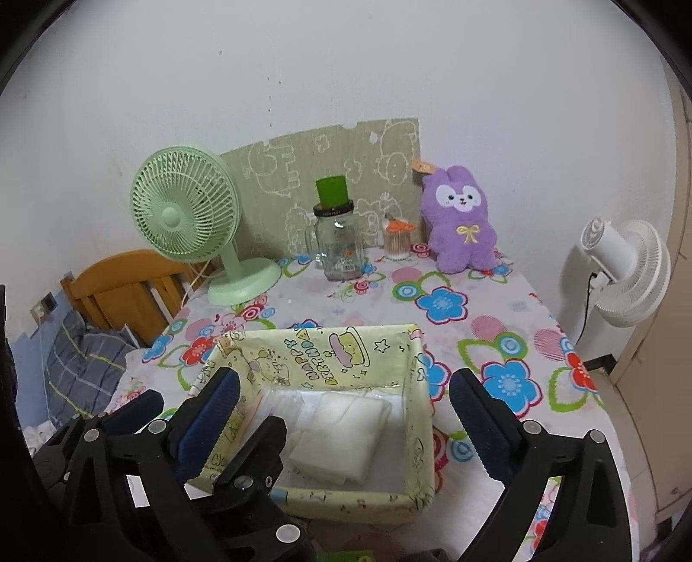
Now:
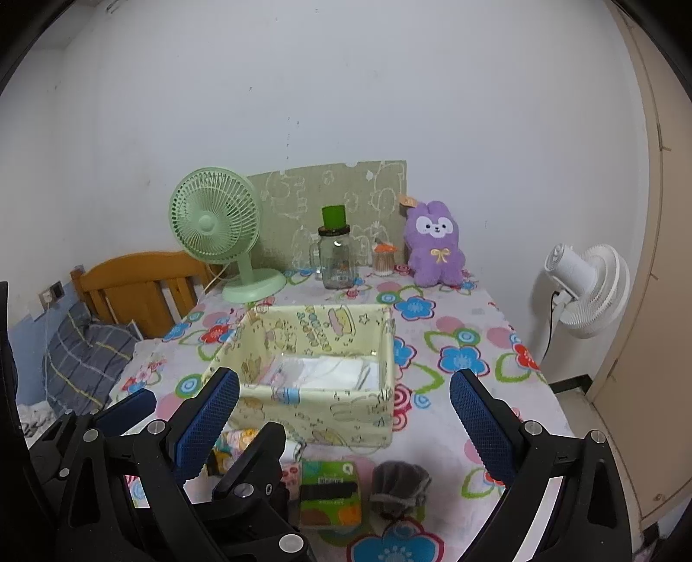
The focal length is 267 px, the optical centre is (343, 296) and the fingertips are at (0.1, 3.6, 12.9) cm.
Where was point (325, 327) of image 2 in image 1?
[326, 357]
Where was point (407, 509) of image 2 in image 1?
out of view
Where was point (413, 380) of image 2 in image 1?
[448, 419]
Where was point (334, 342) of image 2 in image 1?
[341, 374]
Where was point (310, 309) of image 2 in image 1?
[303, 334]
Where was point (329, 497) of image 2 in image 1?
out of view
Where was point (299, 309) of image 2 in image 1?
[288, 334]
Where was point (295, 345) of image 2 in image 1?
[288, 377]
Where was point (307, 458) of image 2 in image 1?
[318, 543]
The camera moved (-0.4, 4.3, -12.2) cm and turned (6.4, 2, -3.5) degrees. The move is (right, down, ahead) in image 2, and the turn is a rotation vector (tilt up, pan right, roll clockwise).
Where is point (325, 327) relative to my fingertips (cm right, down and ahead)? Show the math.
Match in image 1: (326, 357)
Lens distortion: small
With the camera's turn undone = (326, 357) rotated by (-6.4, -2, 3.5) degrees = (311, 388)
Disparity in y = 388 - 327 = 61 px
Pixels from centre = 388 - 296 = 92 px
Depth = (focal length * move down - pixels from centre * move ahead) / disparity = (267 * 4.3 - 92 * (-12.2)) / 61 = (1148.1 - (-1122.4)) / 61 = 2270.5 / 61 = 37.2 cm
Right of the camera = (x - centre x) * depth / focal length = (325 - 343) * 37.2 / 267 = -2.5 cm
Down from the camera = (y - centre y) * depth / focal length = (327 - 296) * 37.2 / 267 = 4.3 cm
From the fingertips = (right, down, depth) - fingertips = (-2.5, 4.3, 37.2) - (0.1, 3.6, 12.9) = (-2.6, 0.7, 24.3) cm
Between the fingers? no
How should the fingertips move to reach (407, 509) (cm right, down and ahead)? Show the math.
Match in image 1: out of view, so can't triangulate
Depth ≈ 17.2 cm
Right of the camera ≈ 5.5 cm
Down from the camera ≈ 18.6 cm
From the fingertips = (right, down, depth) - fingertips = (5.5, 18.6, 17.2) - (0.1, 3.6, 12.9) = (5.4, 15.0, 4.3) cm
Between the fingers? no
